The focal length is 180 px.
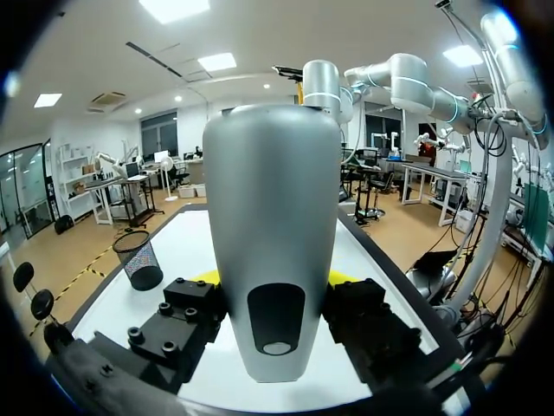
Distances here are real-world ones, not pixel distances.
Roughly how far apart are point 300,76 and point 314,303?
169.8 centimetres

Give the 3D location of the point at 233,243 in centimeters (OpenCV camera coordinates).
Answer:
(-1.7, 1.6, 6.9)

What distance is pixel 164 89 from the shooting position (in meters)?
3.021

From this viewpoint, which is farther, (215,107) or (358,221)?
(215,107)

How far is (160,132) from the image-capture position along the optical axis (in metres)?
4.891

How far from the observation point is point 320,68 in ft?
1.178

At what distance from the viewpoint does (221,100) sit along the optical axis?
4.571 m

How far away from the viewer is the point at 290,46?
2.100m

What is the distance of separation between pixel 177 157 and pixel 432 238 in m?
6.533

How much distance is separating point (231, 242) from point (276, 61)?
144.98 inches

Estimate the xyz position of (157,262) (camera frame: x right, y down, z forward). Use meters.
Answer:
(-0.243, 0.121, 0.300)

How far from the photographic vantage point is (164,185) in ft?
15.176

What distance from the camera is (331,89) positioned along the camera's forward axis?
37.2 centimetres

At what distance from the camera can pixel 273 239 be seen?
0.065m

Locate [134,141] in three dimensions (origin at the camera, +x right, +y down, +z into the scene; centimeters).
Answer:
(-489.9, -208.9, 464.9)

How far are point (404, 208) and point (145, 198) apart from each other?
4.681 metres

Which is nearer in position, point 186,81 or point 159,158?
point 186,81

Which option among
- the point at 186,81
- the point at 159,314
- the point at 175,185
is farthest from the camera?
the point at 175,185

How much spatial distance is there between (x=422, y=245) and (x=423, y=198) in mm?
2412

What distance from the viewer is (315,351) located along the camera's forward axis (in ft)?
0.560

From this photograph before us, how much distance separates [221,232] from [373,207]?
3.073 metres

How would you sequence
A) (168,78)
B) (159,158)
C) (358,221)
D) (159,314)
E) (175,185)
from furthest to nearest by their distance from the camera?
(159,158)
(175,185)
(168,78)
(358,221)
(159,314)

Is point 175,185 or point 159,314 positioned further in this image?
point 175,185
